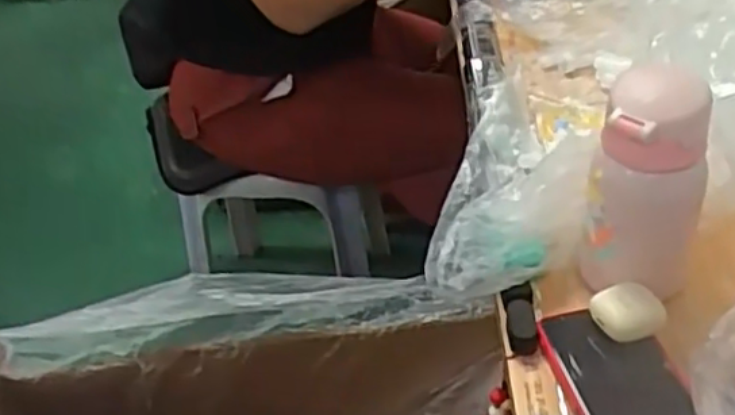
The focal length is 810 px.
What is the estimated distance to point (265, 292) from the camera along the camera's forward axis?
2.447ft

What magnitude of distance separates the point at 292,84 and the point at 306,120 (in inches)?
2.17

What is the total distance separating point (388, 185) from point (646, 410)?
22.54 inches

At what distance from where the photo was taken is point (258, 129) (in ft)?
3.71

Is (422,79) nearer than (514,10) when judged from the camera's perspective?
No

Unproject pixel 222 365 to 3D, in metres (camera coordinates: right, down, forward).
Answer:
(-0.137, 0.149, 0.770)

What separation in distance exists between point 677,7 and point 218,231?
1192 millimetres

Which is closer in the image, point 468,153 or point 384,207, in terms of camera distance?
point 468,153

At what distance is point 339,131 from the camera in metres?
1.14

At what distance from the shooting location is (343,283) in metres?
0.76

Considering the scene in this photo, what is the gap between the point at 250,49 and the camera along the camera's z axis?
3.491 feet

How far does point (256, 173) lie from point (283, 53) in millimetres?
205

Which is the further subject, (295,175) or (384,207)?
(384,207)

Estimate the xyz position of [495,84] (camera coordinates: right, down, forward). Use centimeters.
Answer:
(12.6, -12.2, 79.6)

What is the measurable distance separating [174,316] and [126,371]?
70 mm

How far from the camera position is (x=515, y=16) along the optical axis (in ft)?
2.97

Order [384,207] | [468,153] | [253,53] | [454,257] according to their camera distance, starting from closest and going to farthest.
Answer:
1. [454,257]
2. [468,153]
3. [253,53]
4. [384,207]

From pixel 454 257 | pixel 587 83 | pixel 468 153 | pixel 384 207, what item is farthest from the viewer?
pixel 384 207

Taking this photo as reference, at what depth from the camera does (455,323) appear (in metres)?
0.75

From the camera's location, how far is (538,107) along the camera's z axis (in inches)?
32.46

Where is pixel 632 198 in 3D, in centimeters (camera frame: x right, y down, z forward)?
(18.0, -0.6, 54.3)

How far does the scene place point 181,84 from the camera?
3.826ft

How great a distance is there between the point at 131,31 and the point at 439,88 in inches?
17.84
